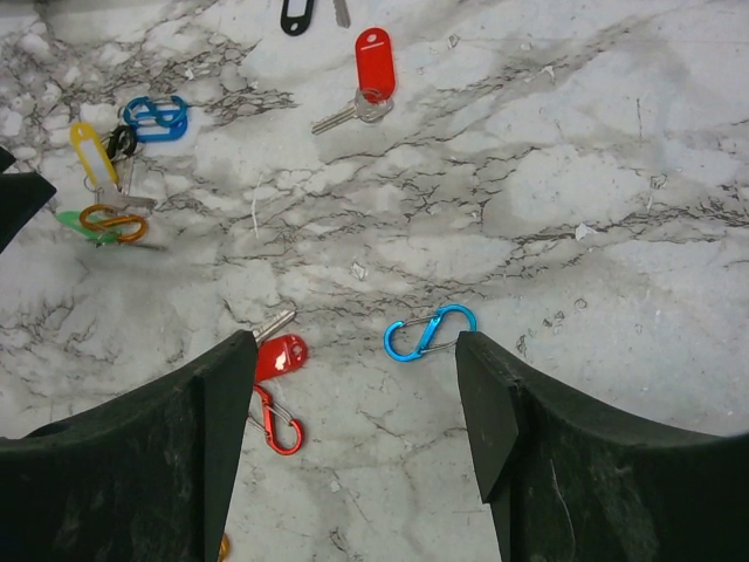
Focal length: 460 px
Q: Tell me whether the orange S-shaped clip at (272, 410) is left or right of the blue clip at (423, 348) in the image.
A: left
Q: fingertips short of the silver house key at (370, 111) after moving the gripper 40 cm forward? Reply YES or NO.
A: NO
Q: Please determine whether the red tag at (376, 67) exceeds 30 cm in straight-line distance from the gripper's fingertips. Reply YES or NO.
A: NO
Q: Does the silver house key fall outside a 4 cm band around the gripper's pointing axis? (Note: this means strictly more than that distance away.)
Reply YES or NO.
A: NO
